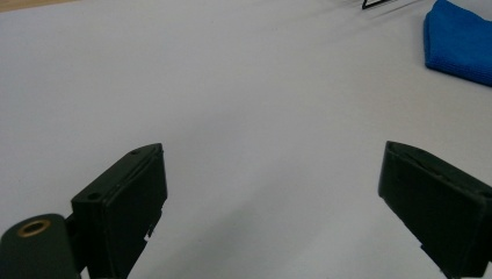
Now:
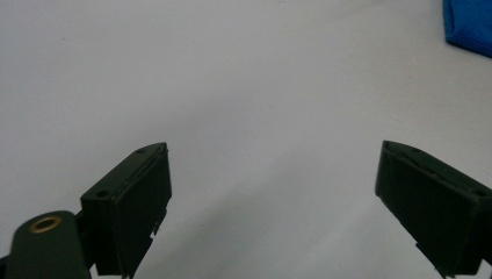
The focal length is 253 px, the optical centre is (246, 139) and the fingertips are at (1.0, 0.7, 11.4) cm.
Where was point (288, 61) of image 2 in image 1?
[280, 81]
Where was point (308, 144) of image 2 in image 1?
[298, 158]
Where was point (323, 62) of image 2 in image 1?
[313, 83]
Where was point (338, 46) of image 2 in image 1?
[328, 69]
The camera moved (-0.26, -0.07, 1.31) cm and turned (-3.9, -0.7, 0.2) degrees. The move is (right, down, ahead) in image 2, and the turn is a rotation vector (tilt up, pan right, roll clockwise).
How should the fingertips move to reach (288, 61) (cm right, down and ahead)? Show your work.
Same point in image 1: (280, 81)
Lens distortion: small
Corrected for the turn = (280, 81) rotated by (3.9, 0.7, -0.2) degrees = (284, 62)
Shift in x = 284 - 288 = -4 px, too small to triangulate
Depth by eye: about 22.3 cm
Right of the camera = (x - centre x) * depth / focal length = (288 - 246) * 22.3 / 253 = 3.7 cm
Down from the camera = (y - centre y) * depth / focal length = (61 - 139) * 22.3 / 253 = -6.9 cm
From the fingertips = (right, down, depth) - fingertips = (3.7, -6.9, 22.3) - (1.0, 0.7, 11.4) = (2.7, -7.6, 10.9) cm
If I closed now, would that point be between the fingertips? no
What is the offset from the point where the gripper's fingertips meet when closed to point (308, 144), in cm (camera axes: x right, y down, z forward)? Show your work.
Same point in image 1: (298, 158)
Lens distortion: small
Corrected for the turn = (298, 158) rotated by (3.9, 0.7, -0.2) degrees = (301, 141)
Shift in x = 301 - 308 = -7 px, too small to triangulate
Depth by eye: about 17.0 cm
Right of the camera = (x - centre x) * depth / focal length = (308 - 246) * 17.0 / 253 = 4.2 cm
Down from the camera = (y - centre y) * depth / focal length = (144 - 139) * 17.0 / 253 = 0.3 cm
From the fingertips = (right, down, depth) - fingertips = (4.2, 0.3, 17.0) - (1.0, 0.7, 11.4) = (3.2, -0.4, 5.6) cm
If I closed now, would that point be between the fingertips? no
